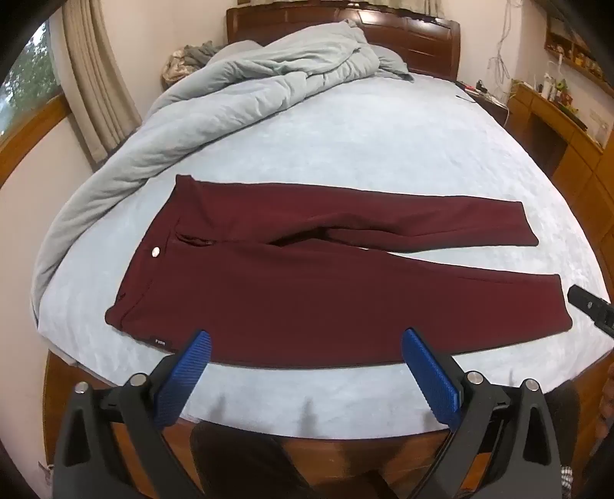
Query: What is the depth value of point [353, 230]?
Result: 38.5 cm.
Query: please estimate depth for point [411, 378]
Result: 26.3 cm.
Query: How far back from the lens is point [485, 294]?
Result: 31.0 cm.
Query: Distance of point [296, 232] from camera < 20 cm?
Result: No.
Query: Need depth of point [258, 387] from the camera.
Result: 26.7 cm.
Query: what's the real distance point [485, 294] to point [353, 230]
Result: 26.0 cm.
